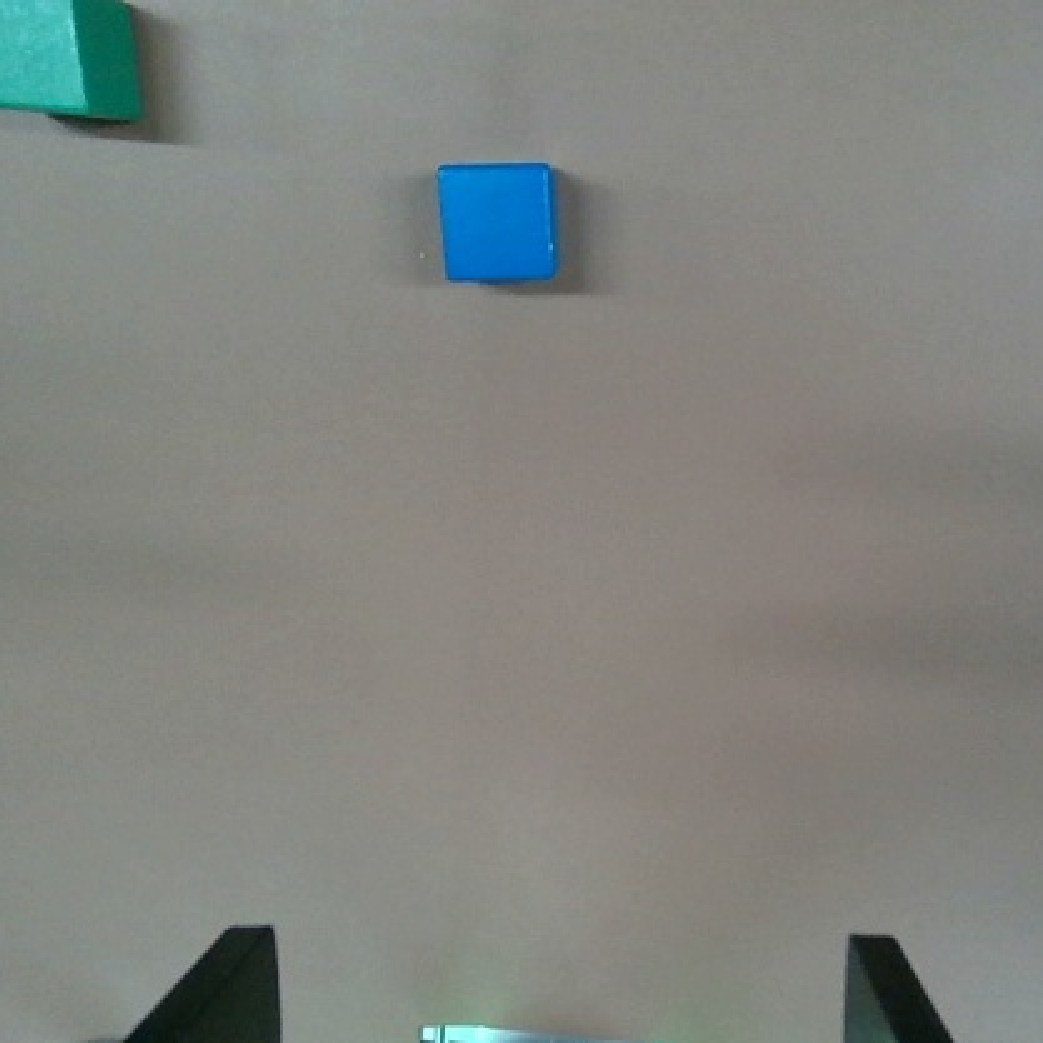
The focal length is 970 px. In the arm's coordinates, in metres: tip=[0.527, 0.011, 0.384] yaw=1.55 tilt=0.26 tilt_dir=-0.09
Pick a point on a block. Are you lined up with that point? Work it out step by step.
Block: pixel (48, 56)
Where the gripper would land: (621, 450)
Offset right in the picture ≈ -0.240 m
Offset up in the picture ≈ 0.185 m
Picture right, in the arm's axes = (cos(yaw), sin(yaw)) = (cos(1.55), sin(1.55)) = (0.021, 1.000)
Picture up, in the arm's axes = (-sin(yaw), cos(yaw)) = (-1.000, 0.021)
Move = offset right · picture right + offset up · picture up = -0.240 · (0.021, 1.000) + 0.185 · (-1.000, 0.021) = (-0.190, -0.236) m
Goal = tip + move = (0.527, 0.011) + (-0.190, -0.236) = (0.337, -0.225) m
Distance to move = √((-0.190)² + (-0.236)²) = 0.303 m
Lined up (within 0.02 m)? 0.303 ≥ 0.02, so no
